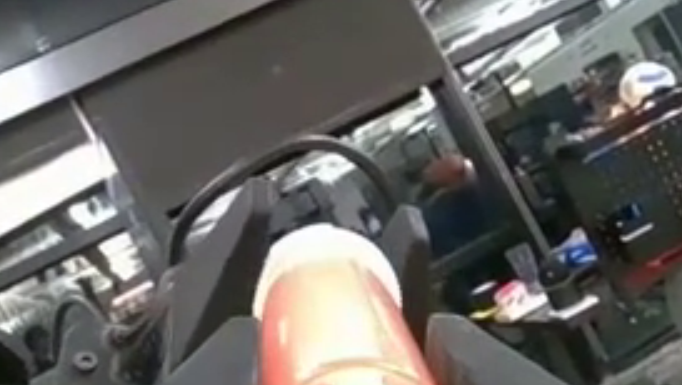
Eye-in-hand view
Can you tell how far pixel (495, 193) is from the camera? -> about 3.60 m
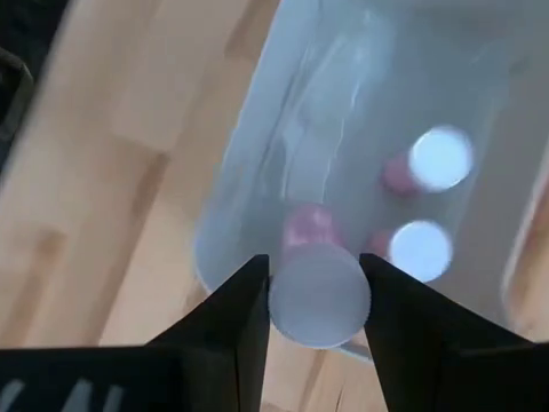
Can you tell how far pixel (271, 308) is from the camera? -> about 0.09 m
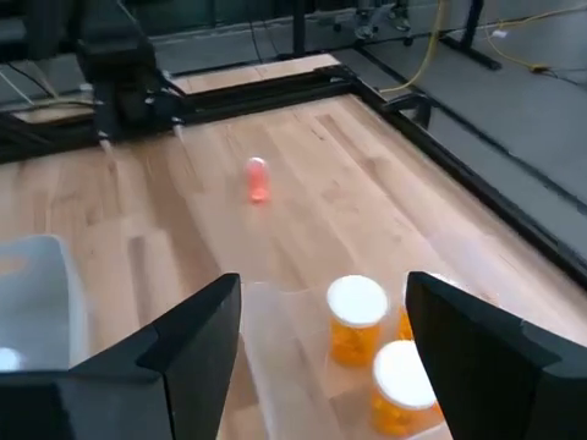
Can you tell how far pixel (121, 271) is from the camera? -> about 0.41 m
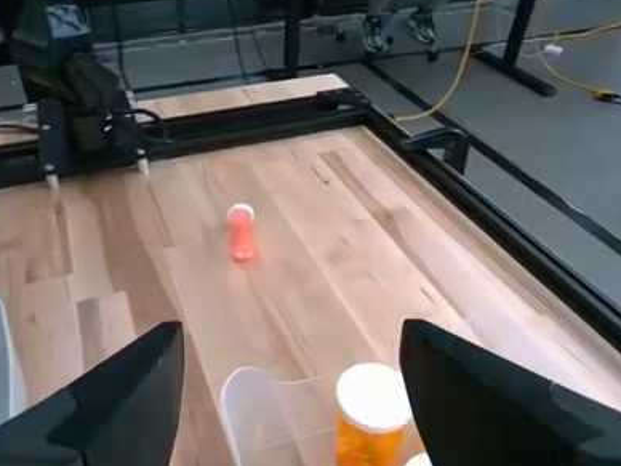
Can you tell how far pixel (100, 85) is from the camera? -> about 0.55 m
